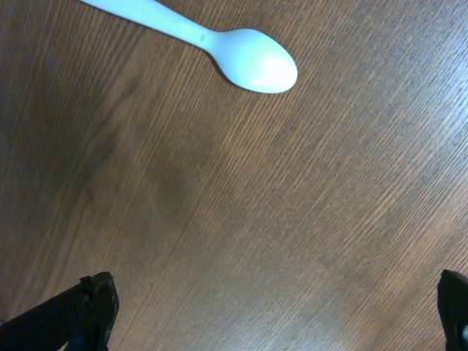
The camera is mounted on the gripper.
**A gripper heading camera-right to come level with the white handle near <169, 23> halts here. Which error is this, overshot or stopped short?**
overshot

**To crop this photo so the white handle near <169, 23> is cut out but the white spoon near <255, 62> stays in, which side should be trimmed: right or left?**
left

